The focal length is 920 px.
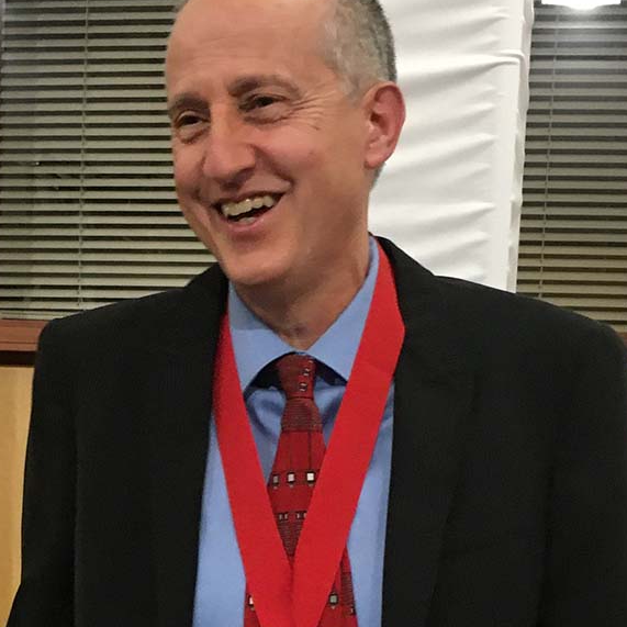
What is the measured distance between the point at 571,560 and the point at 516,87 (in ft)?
2.53

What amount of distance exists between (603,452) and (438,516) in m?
0.19

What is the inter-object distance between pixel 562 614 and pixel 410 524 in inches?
7.6

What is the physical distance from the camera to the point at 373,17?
1020 millimetres

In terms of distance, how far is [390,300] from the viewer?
1.06 metres

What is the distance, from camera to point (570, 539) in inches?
37.9

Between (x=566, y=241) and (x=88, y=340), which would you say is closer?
(x=88, y=340)

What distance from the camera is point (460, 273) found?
145 centimetres

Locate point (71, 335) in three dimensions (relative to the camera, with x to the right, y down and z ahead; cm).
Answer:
(-30, 3, 112)

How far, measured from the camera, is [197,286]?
1139 mm

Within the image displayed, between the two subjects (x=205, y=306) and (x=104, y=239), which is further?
(x=104, y=239)

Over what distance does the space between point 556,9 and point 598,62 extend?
0.17 metres

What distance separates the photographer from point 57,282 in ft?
8.29

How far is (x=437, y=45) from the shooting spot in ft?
4.79

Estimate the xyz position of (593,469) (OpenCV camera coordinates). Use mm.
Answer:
(293, 163, 964)

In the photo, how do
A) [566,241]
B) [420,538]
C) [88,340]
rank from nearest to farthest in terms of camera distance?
[420,538] → [88,340] → [566,241]

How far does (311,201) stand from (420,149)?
55 centimetres

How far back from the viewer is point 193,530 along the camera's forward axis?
99cm

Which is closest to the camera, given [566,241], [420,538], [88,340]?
[420,538]

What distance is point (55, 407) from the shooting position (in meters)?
1.10

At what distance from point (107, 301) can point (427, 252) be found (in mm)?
1327

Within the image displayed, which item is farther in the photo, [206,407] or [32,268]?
[32,268]

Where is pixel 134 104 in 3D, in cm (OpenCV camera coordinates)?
(-49, -56, 251)
